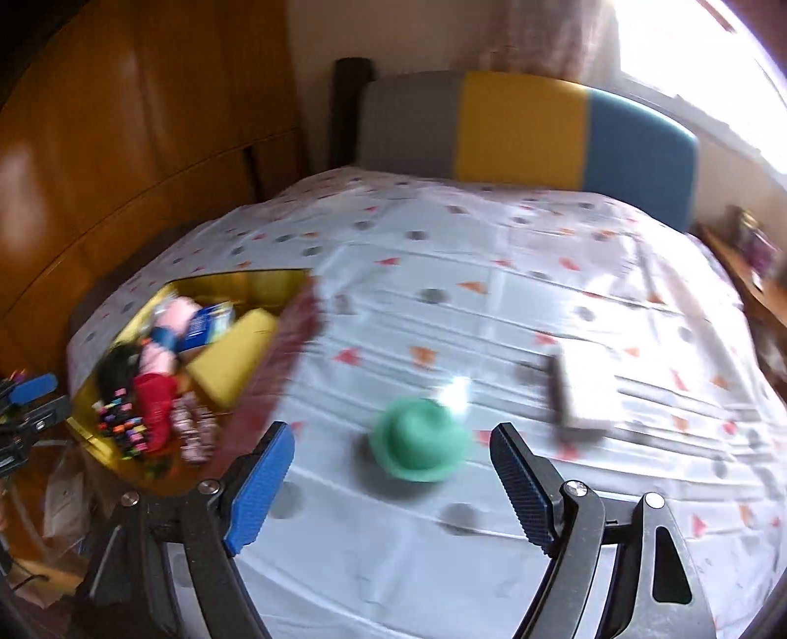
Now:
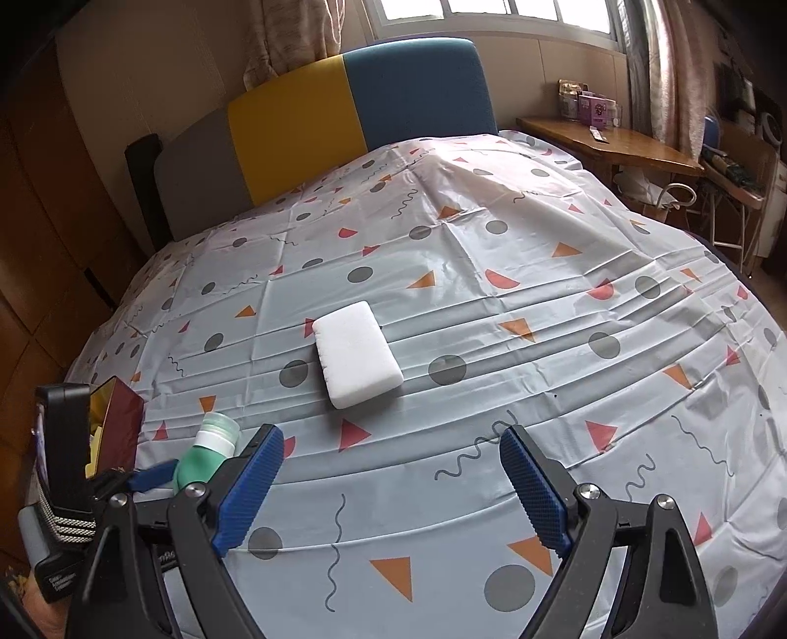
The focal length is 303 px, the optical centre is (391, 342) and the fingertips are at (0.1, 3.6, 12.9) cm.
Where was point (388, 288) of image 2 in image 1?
[607, 340]
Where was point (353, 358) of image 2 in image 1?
[591, 390]
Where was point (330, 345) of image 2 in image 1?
[574, 370]
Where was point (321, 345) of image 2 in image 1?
[566, 366]
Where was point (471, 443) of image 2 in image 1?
[640, 494]
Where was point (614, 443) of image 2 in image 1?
[701, 535]
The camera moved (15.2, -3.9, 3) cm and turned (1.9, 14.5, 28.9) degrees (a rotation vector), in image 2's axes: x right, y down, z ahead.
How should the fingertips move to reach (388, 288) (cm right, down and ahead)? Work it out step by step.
Same point in image 1: (607, 340)
Lens distortion: too large to triangulate
Estimated depth ~ 31.9 cm
Right of the camera = (x - centre x) * depth / focal length = (388 - 391) * 31.9 / 303 = -0.3 cm
Down from the camera = (y - centre y) * depth / focal length = (288 - 342) * 31.9 / 303 = -5.7 cm
Offset = (right, down, depth) - fingertips = (-0.3, -5.7, 31.9) - (0.1, 3.6, 12.9) = (-0.4, -9.3, 19.0) cm
Would the fingertips close on that exact spot? no
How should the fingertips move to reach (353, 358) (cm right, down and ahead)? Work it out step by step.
Same point in image 1: (591, 390)
Lens distortion: too large to triangulate
Estimated depth ~ 23.9 cm
Right of the camera = (x - centre x) * depth / focal length = (353 - 391) * 23.9 / 303 = -3.0 cm
Down from the camera = (y - centre y) * depth / focal length = (358 - 342) * 23.9 / 303 = 1.3 cm
Offset = (right, down, depth) - fingertips = (-3.0, 1.3, 23.9) - (0.1, 3.6, 12.9) = (-3.1, -2.3, 11.0) cm
Would the fingertips close on that exact spot? no
